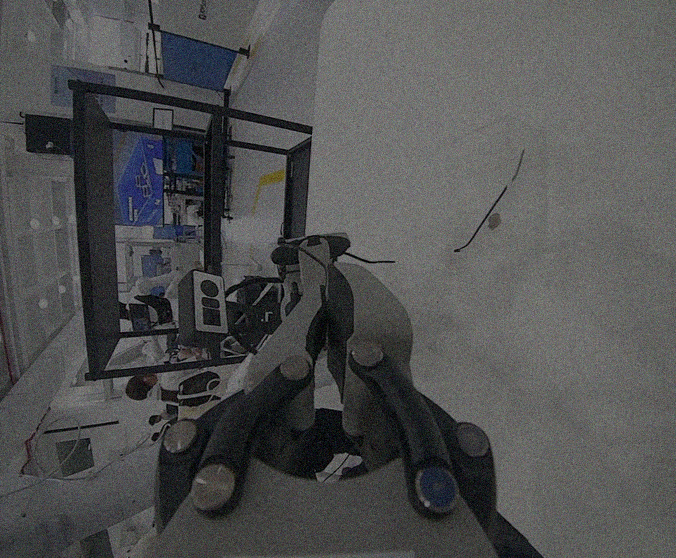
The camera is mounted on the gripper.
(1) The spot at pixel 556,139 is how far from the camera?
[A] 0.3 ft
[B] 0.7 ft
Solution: B
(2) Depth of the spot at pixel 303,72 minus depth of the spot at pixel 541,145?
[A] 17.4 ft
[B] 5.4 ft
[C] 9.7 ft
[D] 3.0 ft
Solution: B
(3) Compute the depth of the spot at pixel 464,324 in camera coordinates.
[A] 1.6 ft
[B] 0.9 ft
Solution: B
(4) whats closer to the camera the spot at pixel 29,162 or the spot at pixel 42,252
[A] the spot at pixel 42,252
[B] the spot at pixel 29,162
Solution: B
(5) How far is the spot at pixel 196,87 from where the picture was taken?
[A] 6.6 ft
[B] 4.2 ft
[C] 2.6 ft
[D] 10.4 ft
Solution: D
